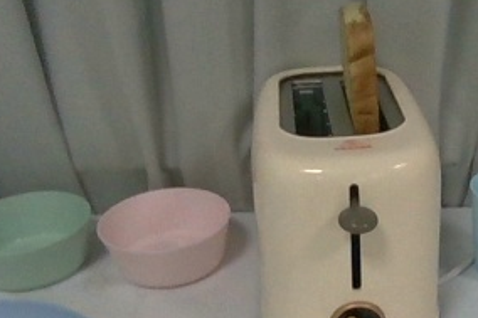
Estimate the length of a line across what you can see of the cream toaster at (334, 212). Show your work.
Actual size ≈ 12.3 cm
Edge pixels: (254, 212), (438, 212)
Size in pixels = 438 − 254 = 184 px
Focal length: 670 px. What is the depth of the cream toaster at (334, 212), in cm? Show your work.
Distance from the camera = focal length × actual size / size in pixels = 670 × 12.3 / 184 = 44.8 cm
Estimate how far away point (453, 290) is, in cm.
57.6
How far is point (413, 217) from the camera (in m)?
0.44
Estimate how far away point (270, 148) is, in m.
0.44
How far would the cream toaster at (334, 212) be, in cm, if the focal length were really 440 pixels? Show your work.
Distance from the camera = focal length × actual size / size in pixels = 440 × 12.3 / 184 = 29.4 cm
